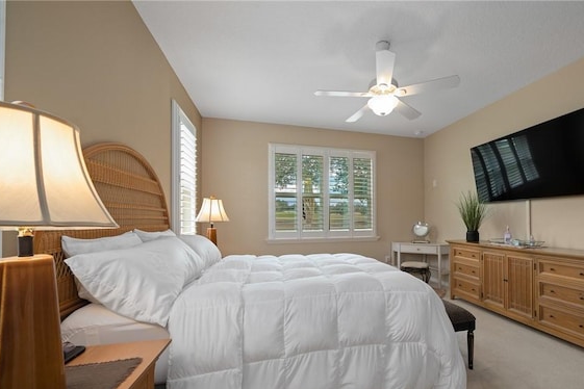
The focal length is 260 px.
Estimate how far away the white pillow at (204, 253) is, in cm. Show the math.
Endpoints: (180, 234), (207, 268)
Actual size ≈ 36.6 cm
Size in pixels = √((207 − 180)² + (268 − 234)²) = 43 px
Distance from the camera = focal length × actual size / size in pixels = 260 × 36.6 / 43 = 221.3 cm
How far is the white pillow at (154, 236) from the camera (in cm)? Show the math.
Endpoints: (135, 234), (175, 234)
Actual size ≈ 28.9 cm
Size in pixels = 175 − 135 = 40 px
Distance from the camera = focal length × actual size / size in pixels = 260 × 28.9 / 40 = 187.8 cm
